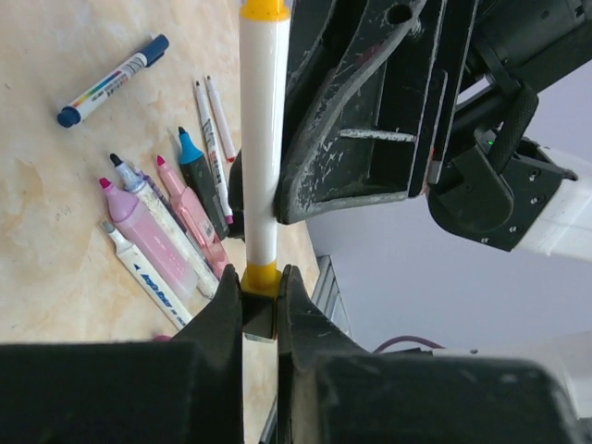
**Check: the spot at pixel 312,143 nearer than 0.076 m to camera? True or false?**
False.

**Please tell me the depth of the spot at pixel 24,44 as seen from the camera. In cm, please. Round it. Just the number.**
19

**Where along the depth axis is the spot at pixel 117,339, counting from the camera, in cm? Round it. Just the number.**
22

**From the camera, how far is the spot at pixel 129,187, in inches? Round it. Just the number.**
10

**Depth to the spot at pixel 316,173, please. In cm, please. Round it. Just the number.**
11

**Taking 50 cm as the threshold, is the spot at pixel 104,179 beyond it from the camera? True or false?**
False.

